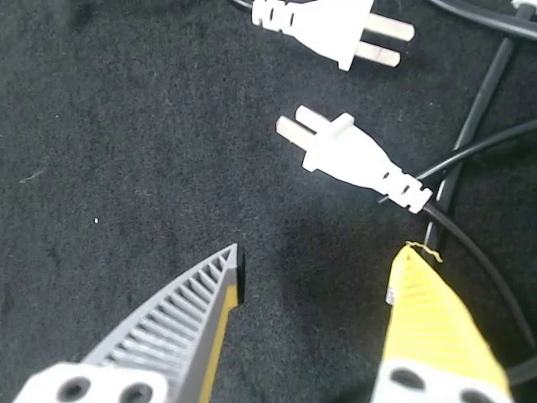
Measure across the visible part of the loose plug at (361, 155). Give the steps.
True size: about 5.2 cm
Edges: (276, 121), (410, 175)
Size in pixels = sqrt((410 - 276)^2 + (175 - 121)^2) = 144 px
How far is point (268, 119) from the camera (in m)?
0.151
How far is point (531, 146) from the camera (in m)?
0.119
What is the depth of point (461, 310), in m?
0.091
